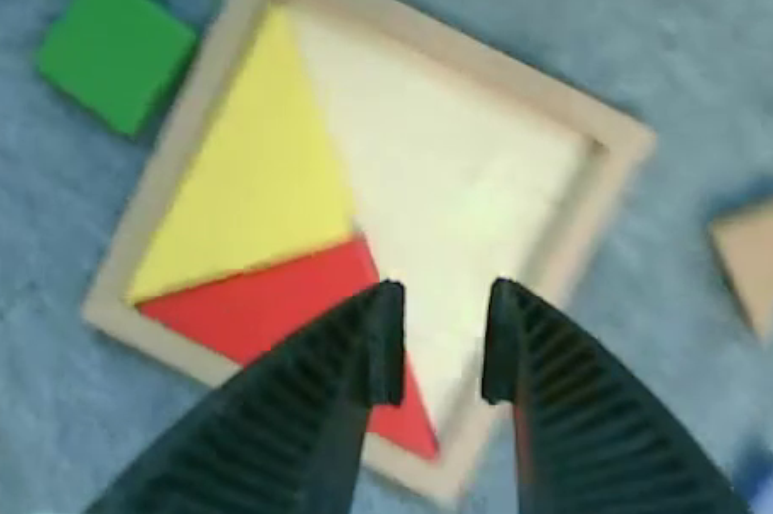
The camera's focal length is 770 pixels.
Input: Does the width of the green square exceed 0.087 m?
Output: No
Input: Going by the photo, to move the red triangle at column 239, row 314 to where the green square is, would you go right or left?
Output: Left
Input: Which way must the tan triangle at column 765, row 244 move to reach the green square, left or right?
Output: Left
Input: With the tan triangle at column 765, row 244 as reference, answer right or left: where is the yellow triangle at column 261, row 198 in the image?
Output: Left
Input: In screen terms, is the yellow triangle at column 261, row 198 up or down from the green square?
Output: Down
